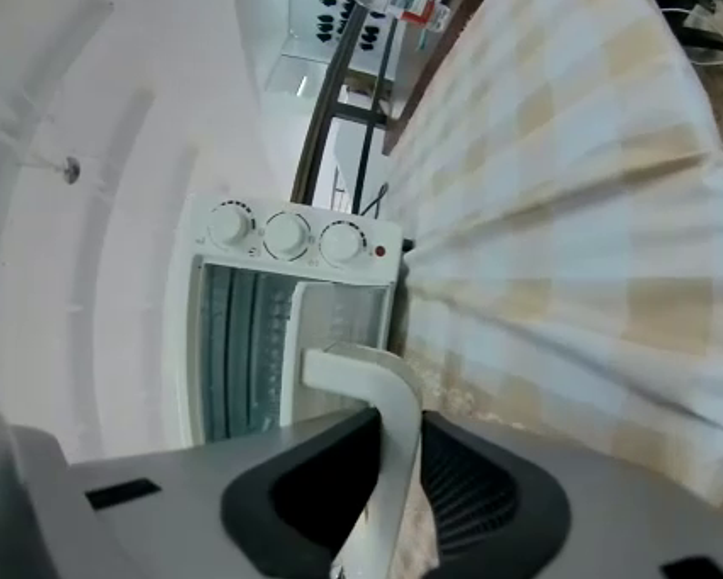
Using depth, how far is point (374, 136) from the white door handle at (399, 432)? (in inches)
43.9 inches
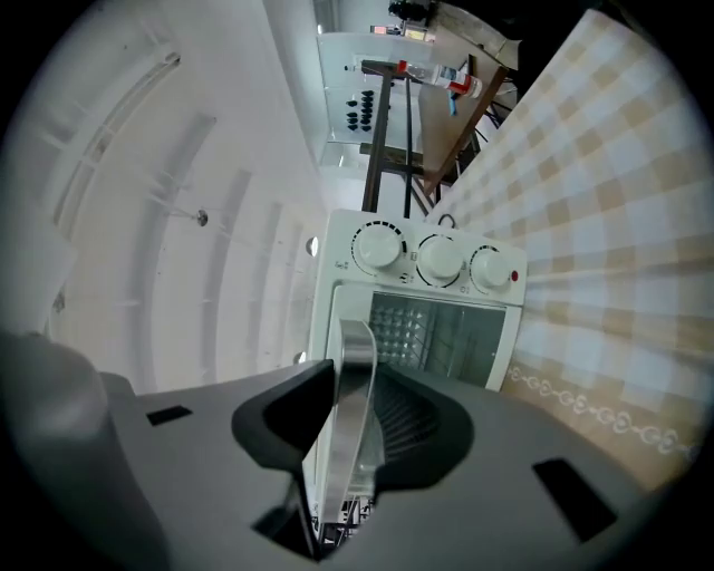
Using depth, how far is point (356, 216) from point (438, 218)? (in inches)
18.0 inches
